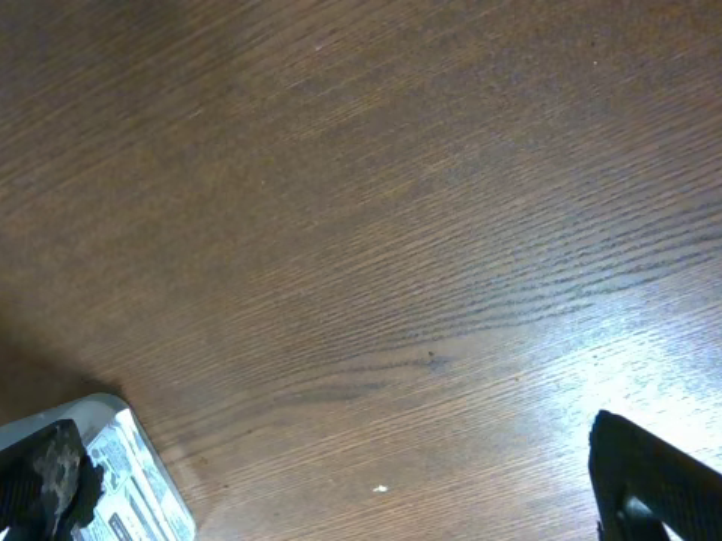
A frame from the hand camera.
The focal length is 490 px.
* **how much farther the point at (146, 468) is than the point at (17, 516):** 7.5 in.
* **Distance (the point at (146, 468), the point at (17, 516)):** 8.5 in.
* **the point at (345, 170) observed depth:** 9.4 in.
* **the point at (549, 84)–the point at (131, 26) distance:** 7.8 in.
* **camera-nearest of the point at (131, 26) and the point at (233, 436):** The point at (131, 26).
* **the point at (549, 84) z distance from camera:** 9.0 in.
